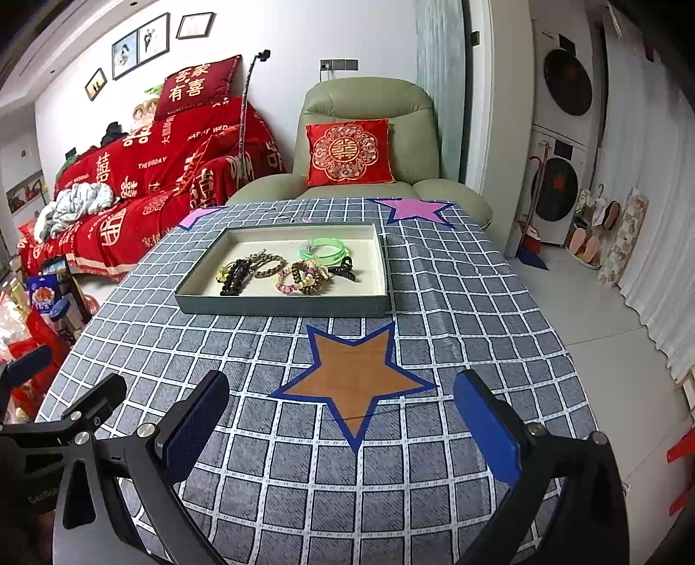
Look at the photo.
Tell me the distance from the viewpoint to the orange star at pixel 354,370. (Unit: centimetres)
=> I'd say 27.2cm.
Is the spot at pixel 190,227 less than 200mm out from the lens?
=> No
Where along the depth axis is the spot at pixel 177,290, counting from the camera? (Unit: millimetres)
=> That's 332mm.
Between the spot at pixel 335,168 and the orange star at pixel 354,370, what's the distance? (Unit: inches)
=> Looks like 42.1in.
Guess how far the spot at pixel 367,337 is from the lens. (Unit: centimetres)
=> Its depth is about 30.5cm.
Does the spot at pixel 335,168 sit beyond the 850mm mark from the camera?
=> Yes
